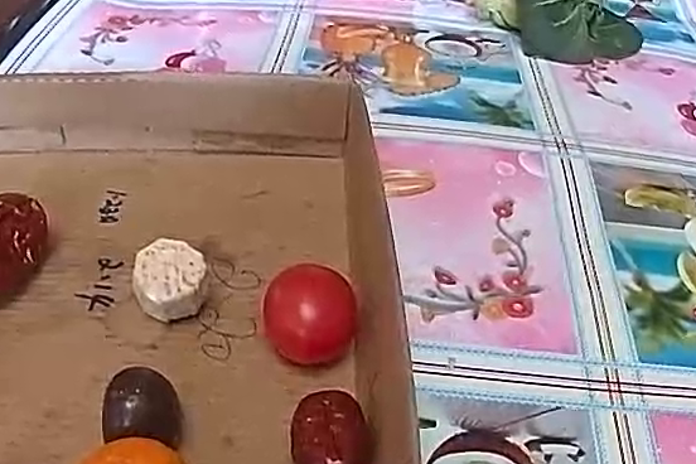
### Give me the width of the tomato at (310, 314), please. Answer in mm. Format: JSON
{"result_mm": 30}

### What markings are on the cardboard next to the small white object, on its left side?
Dark handwritten marks

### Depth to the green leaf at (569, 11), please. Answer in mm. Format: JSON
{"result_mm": 420}

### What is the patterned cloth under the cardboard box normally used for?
It is used to cover and protect a table.

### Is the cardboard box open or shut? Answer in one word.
Open

